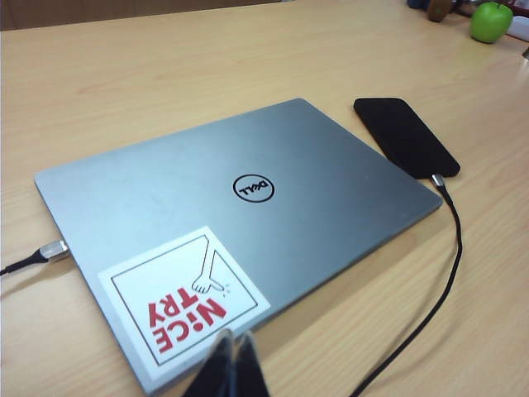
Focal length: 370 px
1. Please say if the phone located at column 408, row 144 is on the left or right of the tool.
It's right for the phone located at column 408, row 144.
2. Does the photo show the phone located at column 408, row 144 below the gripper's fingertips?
No.
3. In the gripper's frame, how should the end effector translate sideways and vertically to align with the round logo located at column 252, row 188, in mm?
It's 11 millimeters left and 85 millimeters down.
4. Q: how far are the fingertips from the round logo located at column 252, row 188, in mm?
I estimate 269 millimeters.
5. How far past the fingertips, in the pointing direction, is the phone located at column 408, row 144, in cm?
About 38.3 centimeters.
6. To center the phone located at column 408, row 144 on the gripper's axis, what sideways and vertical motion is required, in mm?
The gripper should go 177 millimeters right and 89 millimeters down.
